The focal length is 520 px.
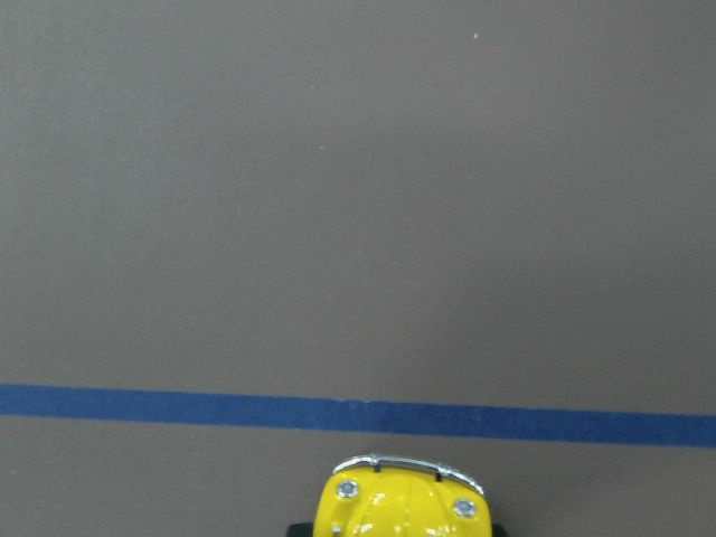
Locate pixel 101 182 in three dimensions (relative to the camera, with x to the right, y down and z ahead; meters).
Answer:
(-0.092, -0.032, 0.187)

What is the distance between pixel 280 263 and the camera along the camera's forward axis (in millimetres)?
180

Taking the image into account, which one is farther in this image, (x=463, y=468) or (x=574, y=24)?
(x=574, y=24)

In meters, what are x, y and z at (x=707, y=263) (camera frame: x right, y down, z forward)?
(0.120, -0.002, 0.178)

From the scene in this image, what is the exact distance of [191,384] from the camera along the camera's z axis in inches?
6.76

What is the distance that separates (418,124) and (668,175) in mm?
91

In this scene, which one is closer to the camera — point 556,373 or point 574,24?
point 556,373

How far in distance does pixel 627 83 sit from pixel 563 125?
0.030 meters

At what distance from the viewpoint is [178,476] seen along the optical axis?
16.6cm

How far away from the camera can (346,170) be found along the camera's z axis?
18.7 centimetres

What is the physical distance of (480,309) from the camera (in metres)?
0.176

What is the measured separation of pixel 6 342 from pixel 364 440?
0.411 feet

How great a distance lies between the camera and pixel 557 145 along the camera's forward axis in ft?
0.615

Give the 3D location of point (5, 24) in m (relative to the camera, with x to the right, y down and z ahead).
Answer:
(-0.138, -0.096, 0.201)

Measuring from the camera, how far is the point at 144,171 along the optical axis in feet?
0.615

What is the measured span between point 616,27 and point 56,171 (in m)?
0.216

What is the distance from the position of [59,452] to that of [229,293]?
7.4 centimetres

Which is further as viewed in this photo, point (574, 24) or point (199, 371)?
point (574, 24)

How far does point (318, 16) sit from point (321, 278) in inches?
4.04

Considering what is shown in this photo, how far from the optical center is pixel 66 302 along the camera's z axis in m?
0.178

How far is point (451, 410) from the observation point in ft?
0.555
